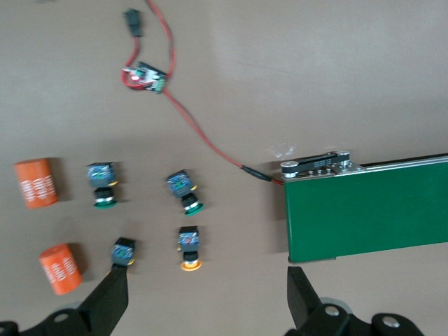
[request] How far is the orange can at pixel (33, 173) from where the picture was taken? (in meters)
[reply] 0.44 meters
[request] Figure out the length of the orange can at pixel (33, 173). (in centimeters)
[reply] 8 centimeters
